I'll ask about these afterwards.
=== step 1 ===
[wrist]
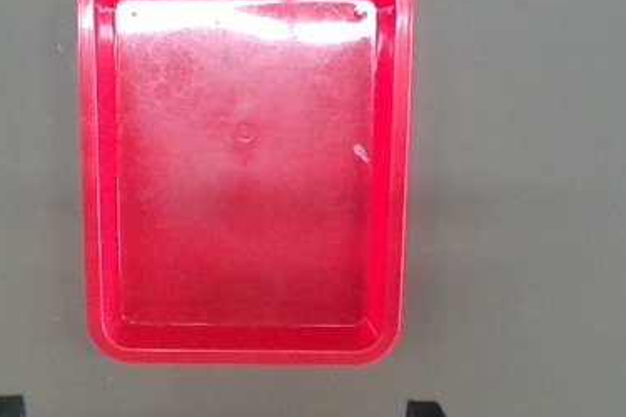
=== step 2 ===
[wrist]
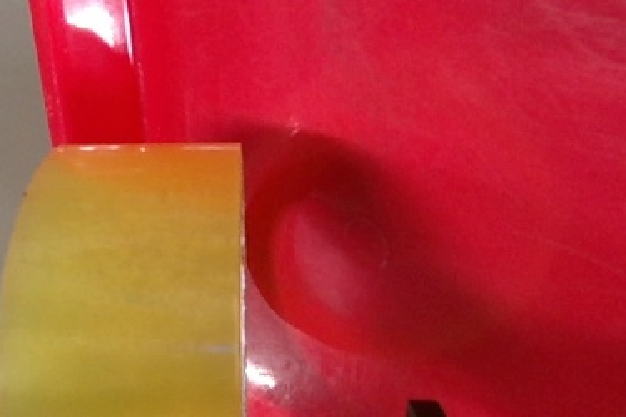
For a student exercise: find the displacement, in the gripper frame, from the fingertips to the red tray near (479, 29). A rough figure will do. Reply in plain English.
I'd say 6 cm to the right, 9 cm up and 1 cm back.
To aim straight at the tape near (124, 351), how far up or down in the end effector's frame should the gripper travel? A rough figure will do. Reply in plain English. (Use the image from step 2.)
Move 3 cm up.
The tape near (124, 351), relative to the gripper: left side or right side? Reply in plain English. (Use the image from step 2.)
Confirmed: left.
